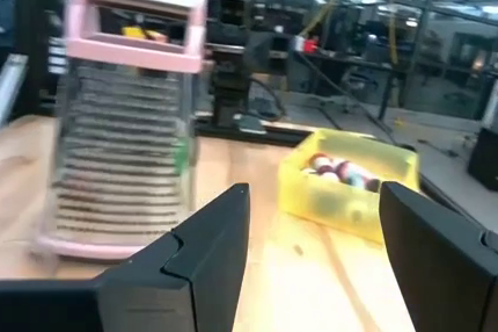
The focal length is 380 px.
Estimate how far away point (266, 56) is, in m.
0.571
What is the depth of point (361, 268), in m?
0.431
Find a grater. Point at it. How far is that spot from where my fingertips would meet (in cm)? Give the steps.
Where the fingertips would meet: pixel (323, 203), depth ≈ 10.9 cm
Grater: pixel (121, 183), depth ≈ 34.2 cm
Forward = object depth - fingertip depth = 34.2 - 10.9 = 23.3 cm
Right of the fingertips ≈ -16.1 cm
Down from the fingertips ≈ 2.3 cm
Distance = √(forward² + right² + down²) = √(23.3² + (-16.1)² + 2.3²) = 28.4 cm
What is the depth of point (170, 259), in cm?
6.3
